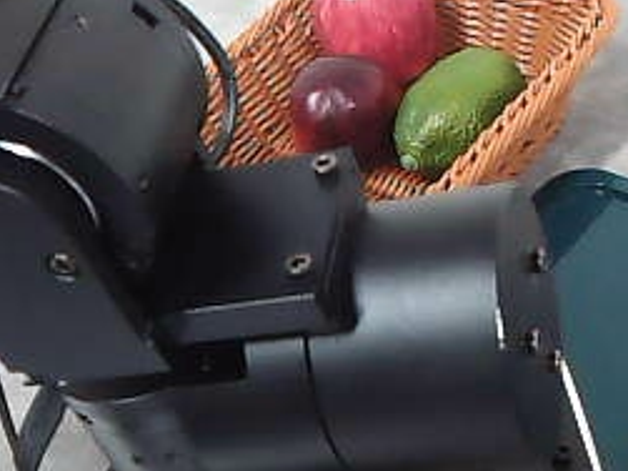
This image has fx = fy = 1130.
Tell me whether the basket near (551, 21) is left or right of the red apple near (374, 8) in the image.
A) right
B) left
A
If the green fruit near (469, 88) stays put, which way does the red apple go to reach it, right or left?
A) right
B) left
A
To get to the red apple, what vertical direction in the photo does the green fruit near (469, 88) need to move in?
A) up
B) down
A
